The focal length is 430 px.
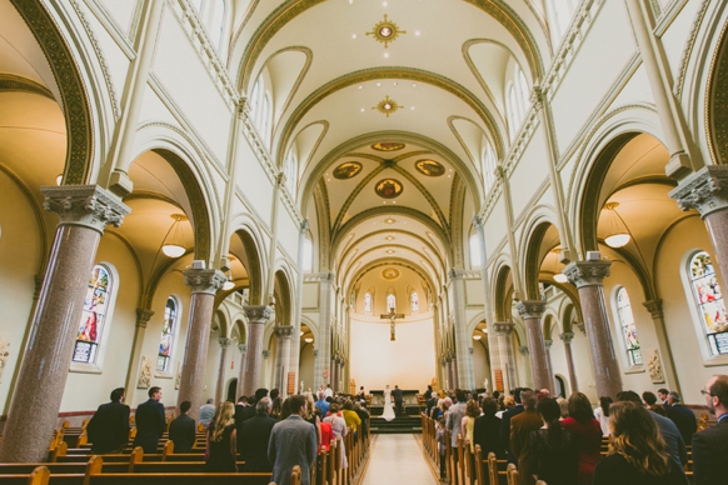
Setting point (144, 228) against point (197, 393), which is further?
point (144, 228)

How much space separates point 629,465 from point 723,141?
5.08 m

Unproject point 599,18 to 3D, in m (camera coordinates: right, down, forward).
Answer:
(4.29, -4.07, 7.80)

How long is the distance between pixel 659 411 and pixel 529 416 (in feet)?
6.65

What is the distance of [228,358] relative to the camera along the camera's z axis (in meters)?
22.9

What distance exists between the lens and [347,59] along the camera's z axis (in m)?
14.9

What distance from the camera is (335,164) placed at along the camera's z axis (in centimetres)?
2201

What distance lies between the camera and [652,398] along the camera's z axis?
5759 millimetres

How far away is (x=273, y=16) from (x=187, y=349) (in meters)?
8.88

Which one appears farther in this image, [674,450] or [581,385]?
[581,385]

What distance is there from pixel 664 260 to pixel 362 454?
445 inches

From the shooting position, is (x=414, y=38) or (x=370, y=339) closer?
(x=414, y=38)

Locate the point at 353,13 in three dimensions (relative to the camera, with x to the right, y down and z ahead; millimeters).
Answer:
(-302, -6850, 13086)

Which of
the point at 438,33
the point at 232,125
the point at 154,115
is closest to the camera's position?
the point at 154,115

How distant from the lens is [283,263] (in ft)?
49.8

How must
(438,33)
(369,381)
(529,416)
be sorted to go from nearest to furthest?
(529,416) → (438,33) → (369,381)

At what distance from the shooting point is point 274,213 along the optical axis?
1408 centimetres

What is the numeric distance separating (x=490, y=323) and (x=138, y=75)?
13.6 meters

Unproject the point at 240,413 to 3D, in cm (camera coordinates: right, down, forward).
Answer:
(-159, 222, 561)

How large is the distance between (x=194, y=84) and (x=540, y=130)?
8.03 metres

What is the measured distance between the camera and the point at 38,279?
1127 centimetres

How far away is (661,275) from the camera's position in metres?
13.9

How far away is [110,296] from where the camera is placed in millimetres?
14353
